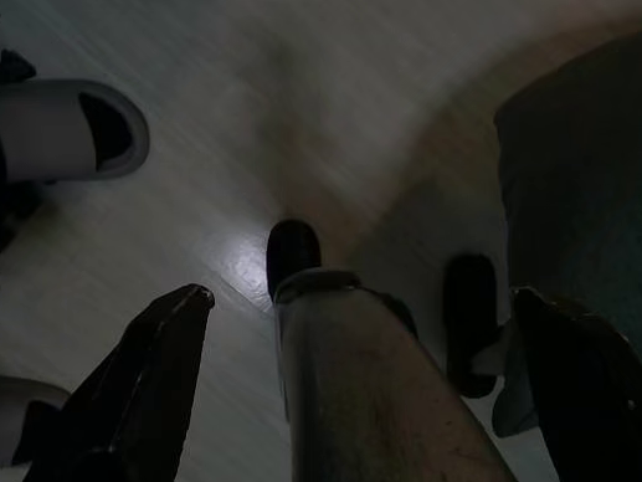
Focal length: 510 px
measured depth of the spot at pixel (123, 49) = 57.6 cm
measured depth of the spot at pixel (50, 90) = 52.6 cm
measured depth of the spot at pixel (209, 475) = 62.7 cm
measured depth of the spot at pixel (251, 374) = 62.4 cm
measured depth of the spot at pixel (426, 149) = 62.5 cm
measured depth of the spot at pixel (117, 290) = 59.8 cm
